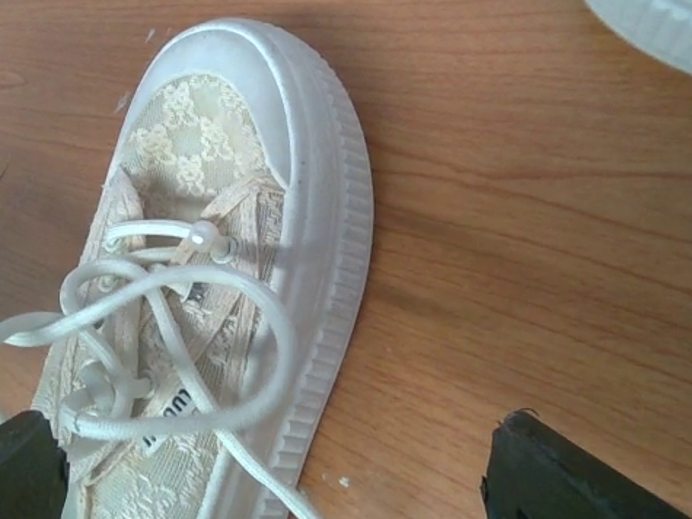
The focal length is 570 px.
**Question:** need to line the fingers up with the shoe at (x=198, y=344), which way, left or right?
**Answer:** left

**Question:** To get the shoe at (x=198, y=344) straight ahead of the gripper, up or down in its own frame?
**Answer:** down

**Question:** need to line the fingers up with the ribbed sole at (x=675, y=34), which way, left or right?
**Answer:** right

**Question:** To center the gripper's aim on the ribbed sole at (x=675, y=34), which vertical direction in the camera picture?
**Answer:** up

